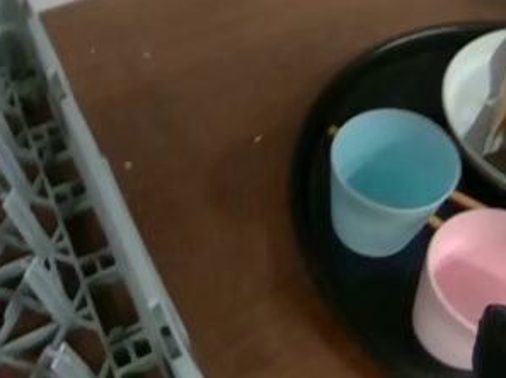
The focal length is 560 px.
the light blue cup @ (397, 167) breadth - 75 mm
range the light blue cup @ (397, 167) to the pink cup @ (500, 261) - 87 mm
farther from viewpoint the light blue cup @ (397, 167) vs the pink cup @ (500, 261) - the light blue cup
